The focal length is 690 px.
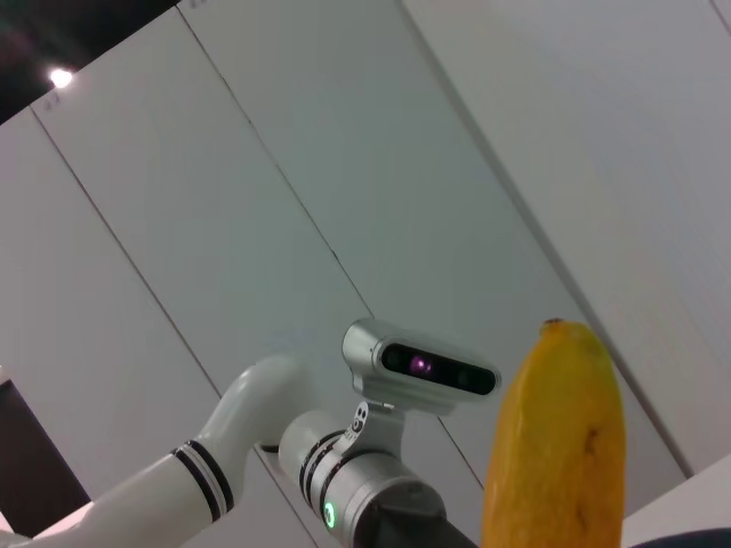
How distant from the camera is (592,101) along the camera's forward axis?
82.9 centimetres

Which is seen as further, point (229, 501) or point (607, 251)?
point (607, 251)

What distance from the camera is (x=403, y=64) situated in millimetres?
1362

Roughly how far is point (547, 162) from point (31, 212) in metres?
1.04

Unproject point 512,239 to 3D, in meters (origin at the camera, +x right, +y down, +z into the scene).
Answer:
(0.277, -0.075, 1.380)

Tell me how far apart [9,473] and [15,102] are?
1.91 meters

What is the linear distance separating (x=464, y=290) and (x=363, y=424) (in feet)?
3.38

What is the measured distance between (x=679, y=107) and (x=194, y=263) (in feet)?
3.35

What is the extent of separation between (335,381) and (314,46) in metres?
0.68

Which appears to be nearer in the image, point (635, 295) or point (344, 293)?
point (635, 295)

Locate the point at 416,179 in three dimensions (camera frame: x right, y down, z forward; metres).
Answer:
(0.087, -0.195, 1.386)

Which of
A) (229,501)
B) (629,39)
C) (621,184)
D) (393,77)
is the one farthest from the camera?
(393,77)

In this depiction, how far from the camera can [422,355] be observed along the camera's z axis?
0.37 metres

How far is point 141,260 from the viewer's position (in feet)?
4.74

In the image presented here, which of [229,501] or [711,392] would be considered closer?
[229,501]

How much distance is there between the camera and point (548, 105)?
95.4 centimetres

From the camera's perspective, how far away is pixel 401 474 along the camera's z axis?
364 mm

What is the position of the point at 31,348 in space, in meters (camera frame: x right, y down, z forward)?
(-0.720, 0.152, 1.470)

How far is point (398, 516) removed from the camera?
1.118 ft

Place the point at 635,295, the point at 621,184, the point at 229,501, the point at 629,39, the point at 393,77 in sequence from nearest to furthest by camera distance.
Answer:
the point at 229,501
the point at 629,39
the point at 621,184
the point at 635,295
the point at 393,77

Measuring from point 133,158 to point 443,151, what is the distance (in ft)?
2.08

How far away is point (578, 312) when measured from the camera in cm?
139.1

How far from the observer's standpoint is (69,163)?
1437 mm
